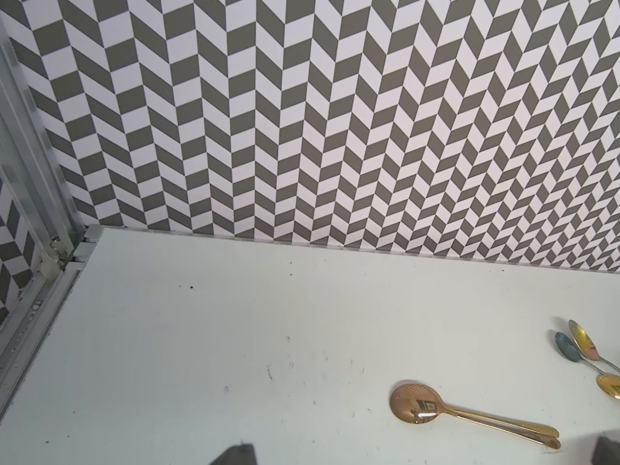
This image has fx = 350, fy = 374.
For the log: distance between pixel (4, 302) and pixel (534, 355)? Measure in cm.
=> 63.1 centimetres
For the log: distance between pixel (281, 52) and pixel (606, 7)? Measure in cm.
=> 34.4 centimetres
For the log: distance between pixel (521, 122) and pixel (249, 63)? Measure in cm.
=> 32.3 centimetres
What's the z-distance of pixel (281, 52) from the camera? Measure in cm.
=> Depth: 37.5 centimetres.
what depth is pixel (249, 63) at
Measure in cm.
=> Somewhere near 38.6 centimetres.
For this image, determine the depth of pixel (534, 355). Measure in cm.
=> I'd say 44.0 centimetres.
